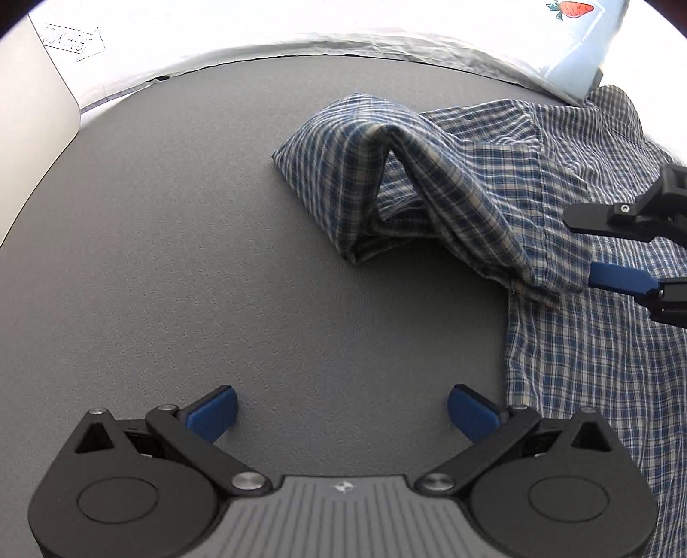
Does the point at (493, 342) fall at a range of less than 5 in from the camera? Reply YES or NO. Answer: NO
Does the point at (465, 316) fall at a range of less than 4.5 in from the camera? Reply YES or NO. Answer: NO
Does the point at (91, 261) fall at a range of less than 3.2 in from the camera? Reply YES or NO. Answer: NO
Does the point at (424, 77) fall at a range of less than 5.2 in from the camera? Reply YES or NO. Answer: NO
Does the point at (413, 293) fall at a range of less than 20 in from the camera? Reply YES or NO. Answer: YES
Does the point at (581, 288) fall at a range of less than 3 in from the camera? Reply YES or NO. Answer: NO
